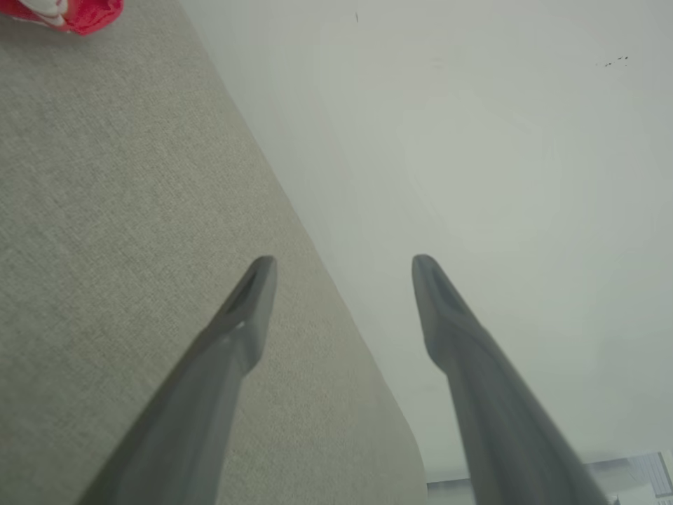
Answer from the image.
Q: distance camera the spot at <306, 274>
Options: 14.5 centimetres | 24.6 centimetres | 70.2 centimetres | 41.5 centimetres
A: 41.5 centimetres
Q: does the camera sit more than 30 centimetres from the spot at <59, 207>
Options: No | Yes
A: No
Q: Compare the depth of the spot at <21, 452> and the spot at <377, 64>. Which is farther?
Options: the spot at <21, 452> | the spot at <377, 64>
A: the spot at <377, 64>
